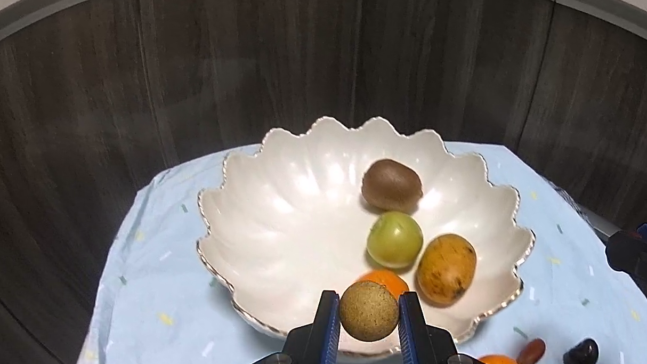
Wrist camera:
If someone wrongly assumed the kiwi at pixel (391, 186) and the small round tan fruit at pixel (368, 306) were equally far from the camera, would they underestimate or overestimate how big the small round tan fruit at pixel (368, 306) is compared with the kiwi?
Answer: Overestimate
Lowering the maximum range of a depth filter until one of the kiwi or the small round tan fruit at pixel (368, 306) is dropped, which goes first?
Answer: The kiwi
